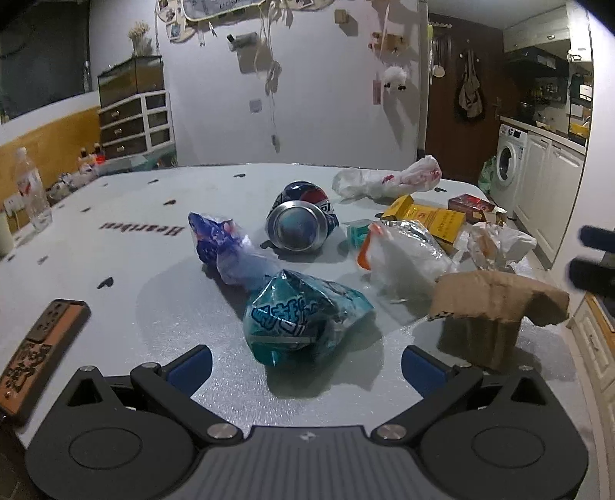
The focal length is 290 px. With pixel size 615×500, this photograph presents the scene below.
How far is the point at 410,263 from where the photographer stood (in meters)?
0.238

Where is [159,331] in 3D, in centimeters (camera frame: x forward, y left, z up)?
(23.8, 13.7, -4.6)

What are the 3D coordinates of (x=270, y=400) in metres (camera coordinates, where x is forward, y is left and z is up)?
(0.184, 0.025, -0.082)

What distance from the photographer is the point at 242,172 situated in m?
0.615

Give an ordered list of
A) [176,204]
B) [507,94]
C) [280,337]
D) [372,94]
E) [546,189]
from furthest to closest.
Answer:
[507,94], [546,189], [372,94], [176,204], [280,337]

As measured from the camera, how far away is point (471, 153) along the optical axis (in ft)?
8.355

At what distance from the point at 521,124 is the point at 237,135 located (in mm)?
2311

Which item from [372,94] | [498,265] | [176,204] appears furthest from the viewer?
[372,94]

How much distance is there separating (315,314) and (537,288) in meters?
0.167

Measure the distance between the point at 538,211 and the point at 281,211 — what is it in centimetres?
221.7

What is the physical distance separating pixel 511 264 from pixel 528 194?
219.3 centimetres

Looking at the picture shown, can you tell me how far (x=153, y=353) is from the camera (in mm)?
218

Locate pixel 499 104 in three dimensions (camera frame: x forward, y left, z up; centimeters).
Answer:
(211.5, -206.1, 189.9)

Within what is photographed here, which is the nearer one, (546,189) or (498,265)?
(498,265)

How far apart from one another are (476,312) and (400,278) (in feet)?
0.262

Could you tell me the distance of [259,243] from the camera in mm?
353

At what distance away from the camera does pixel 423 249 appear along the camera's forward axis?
24.2 centimetres

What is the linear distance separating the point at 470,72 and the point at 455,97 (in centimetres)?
36.7

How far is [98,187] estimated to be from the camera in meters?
0.712

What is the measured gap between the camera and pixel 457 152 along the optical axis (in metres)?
2.597

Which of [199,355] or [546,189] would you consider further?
[546,189]

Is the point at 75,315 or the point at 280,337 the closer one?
the point at 280,337

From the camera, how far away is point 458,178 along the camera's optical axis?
9.073 ft
